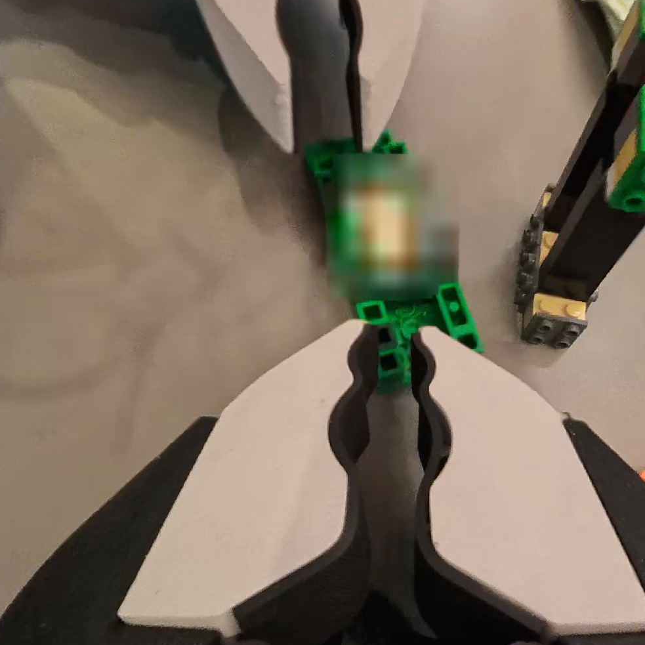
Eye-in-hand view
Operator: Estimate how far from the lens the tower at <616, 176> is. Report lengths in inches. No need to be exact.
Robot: 4 inches, roughly.
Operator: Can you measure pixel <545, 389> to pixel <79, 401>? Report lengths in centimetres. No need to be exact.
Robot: It comes to 14 centimetres.
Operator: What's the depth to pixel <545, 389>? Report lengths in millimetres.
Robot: Maybe 156 millimetres.
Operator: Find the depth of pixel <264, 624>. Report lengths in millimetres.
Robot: About 62 millimetres.
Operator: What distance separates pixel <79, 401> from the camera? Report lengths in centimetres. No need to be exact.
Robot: 16 centimetres, roughly.
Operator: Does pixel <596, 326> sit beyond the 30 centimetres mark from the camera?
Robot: No.
